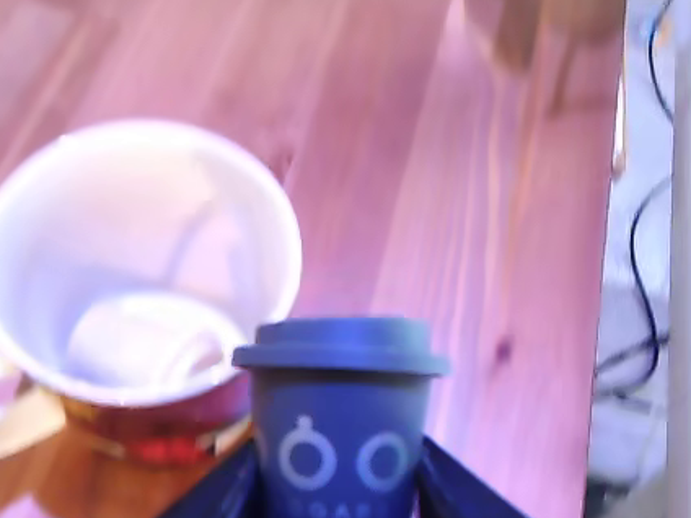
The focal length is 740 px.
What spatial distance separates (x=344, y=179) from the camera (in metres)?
0.312

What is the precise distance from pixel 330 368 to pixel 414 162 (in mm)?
229

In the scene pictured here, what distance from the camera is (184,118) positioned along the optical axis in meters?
0.318

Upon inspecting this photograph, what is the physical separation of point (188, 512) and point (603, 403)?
0.220 metres

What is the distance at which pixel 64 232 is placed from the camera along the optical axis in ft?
0.685

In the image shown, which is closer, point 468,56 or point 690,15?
point 468,56

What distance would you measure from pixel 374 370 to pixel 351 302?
17.8 centimetres

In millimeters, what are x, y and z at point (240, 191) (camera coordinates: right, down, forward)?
(-29, -19, 205)

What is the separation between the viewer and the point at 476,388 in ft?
0.884

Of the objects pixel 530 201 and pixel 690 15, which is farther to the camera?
pixel 690 15

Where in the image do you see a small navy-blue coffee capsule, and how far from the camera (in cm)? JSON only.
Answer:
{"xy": [341, 456], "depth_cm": 10.4}

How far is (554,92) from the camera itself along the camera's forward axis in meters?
0.356

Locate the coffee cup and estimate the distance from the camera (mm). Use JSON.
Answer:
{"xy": [41, 186], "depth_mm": 193}

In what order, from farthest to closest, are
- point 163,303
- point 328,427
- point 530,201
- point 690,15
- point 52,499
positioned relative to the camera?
point 690,15, point 530,201, point 163,303, point 52,499, point 328,427

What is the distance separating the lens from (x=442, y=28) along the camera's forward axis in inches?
14.53

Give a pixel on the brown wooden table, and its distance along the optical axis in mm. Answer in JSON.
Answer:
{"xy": [103, 13], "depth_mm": 343}

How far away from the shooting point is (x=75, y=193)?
203 millimetres

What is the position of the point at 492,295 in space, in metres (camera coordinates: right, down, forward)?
(0.057, 0.014, 0.292)

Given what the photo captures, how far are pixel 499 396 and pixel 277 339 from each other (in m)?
0.176

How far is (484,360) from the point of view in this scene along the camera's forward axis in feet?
0.906
